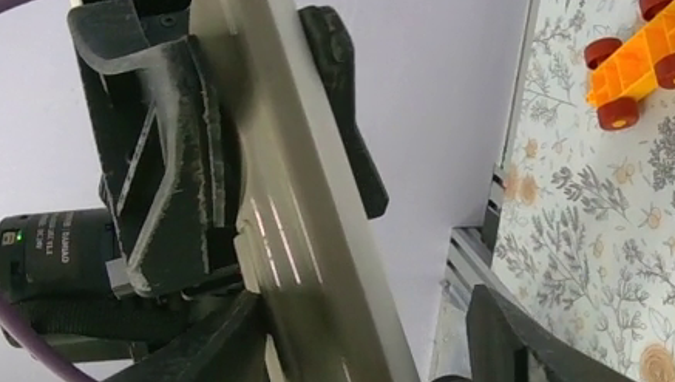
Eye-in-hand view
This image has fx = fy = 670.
Along the viewing direction, how far away is point column 414, row 316? Answer: 32.6 in
Between point column 549, row 300 and point column 590, row 93, which is at greater depth? Answer: point column 549, row 300
Work out how far point column 343, row 217 is from the camera's viewpoint. Answer: 5.1 in
Estimate, in the real 3D scene, the distance from point column 20, row 122 to point column 590, row 93. Answer: 20.1 in
Estimate depth: point column 251, row 163. Answer: 5.5 in
Along the viewing direction, how far away is point column 20, row 122? Answer: 25.4 in
Give me the depth of point column 101, row 113. Answer: 8.1 in
